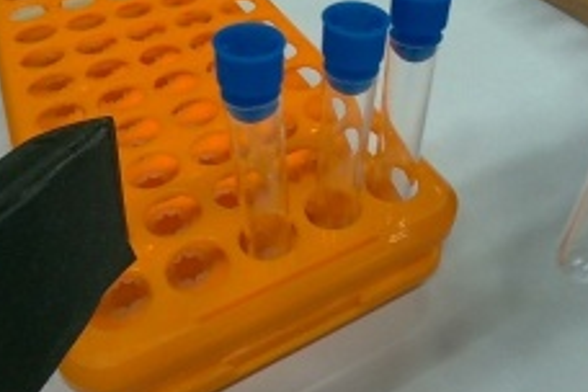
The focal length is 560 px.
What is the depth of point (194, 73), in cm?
23.3
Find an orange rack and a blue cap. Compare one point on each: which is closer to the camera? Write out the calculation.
Orange rack: pixel (104, 24), depth: about 26.1 cm
Blue cap: pixel (248, 42), depth: about 12.7 cm
Comparison: 12.7 < 26.1
Answer: blue cap
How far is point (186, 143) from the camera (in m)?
0.200
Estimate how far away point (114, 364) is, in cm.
13.9
